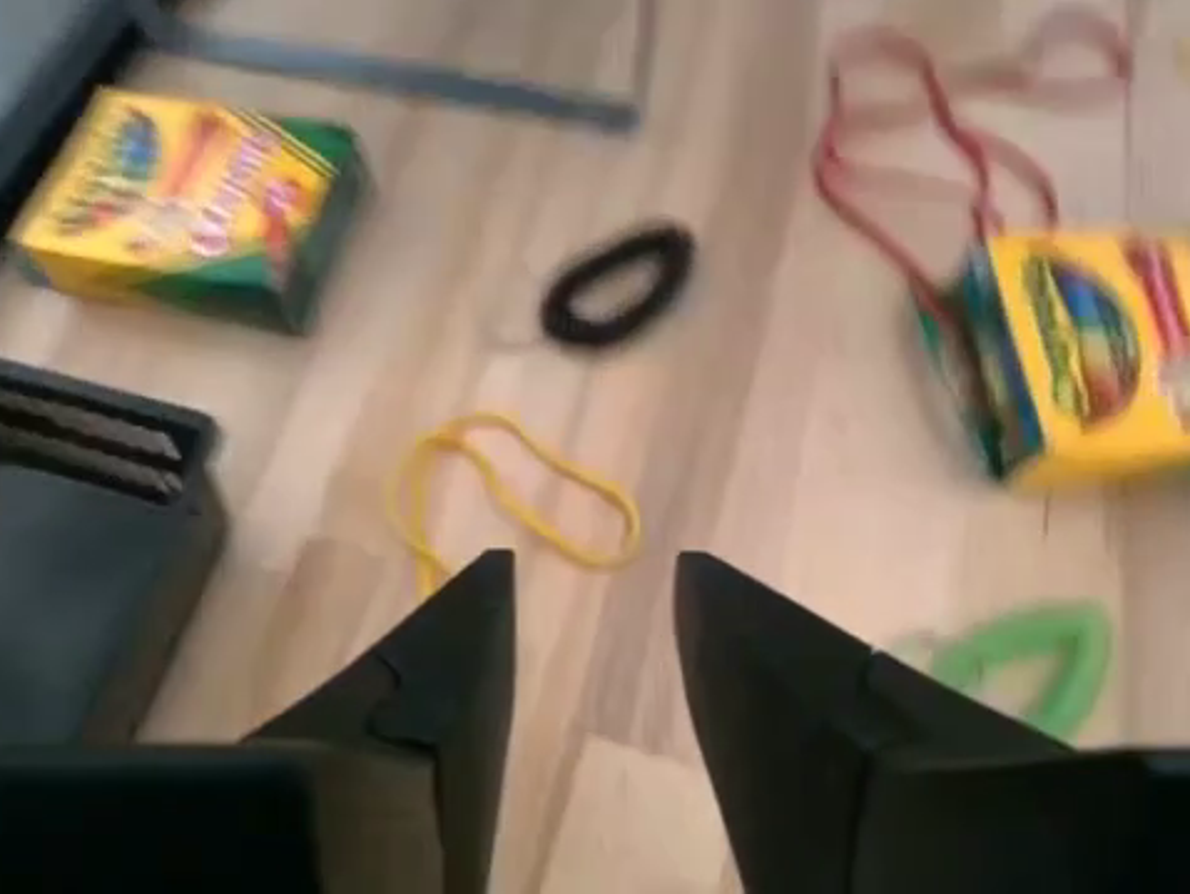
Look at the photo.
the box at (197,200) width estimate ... 10 cm
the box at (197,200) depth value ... 27 cm
